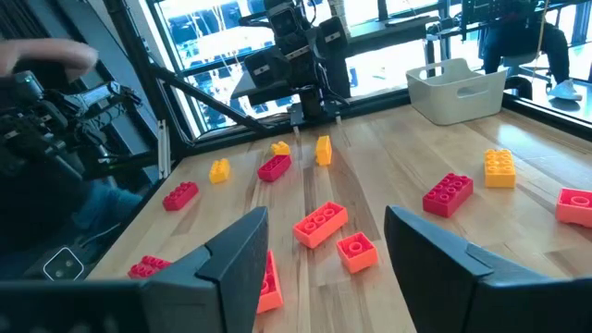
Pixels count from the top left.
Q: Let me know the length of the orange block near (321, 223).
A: Roughly 0.068 meters.
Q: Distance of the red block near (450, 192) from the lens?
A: Roughly 0.357 meters.
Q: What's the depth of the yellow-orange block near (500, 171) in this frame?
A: Roughly 0.371 meters.
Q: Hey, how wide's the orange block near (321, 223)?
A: Roughly 0.035 meters.
